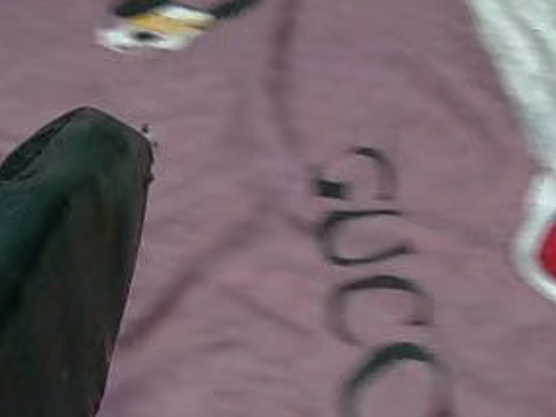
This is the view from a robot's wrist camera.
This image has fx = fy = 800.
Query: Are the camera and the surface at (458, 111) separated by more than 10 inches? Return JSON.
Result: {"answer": true}
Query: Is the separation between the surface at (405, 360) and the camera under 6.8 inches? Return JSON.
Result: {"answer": false}
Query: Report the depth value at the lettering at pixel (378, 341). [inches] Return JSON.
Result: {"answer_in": 12.3}
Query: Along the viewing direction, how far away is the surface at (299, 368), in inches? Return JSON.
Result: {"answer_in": 12.2}
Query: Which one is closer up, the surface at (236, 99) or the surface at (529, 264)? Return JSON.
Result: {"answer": "surface at (529, 264)"}
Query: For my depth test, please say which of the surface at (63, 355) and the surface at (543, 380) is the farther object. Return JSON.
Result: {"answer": "surface at (543, 380)"}
